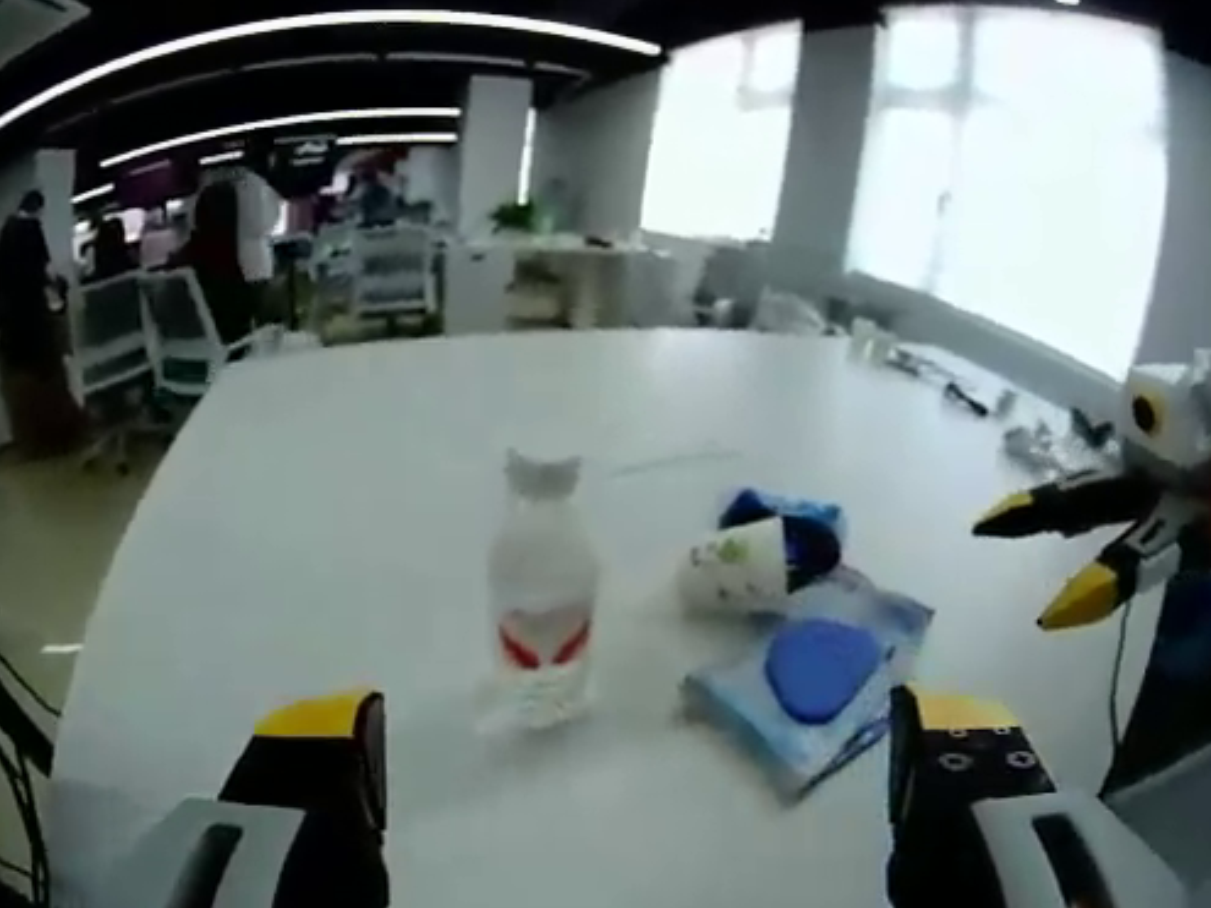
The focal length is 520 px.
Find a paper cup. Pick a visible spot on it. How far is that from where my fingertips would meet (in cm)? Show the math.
Where the fingertips would meet: at (606, 677), depth ≈ 12.4 cm
Paper cup: at (732, 571), depth ≈ 35.6 cm
Ahead = object depth - fingertip depth = 35.6 - 12.4 = 23.2 cm
Right of the fingertips ≈ 8.4 cm
Down from the fingertips ≈ 1.6 cm
Total distance = √(ahead² + right² + down²) = √(23.2² + 8.4² + 1.6²) = 24.7 cm
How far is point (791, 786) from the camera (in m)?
0.255
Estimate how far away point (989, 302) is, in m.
1.926
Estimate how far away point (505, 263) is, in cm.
295.2
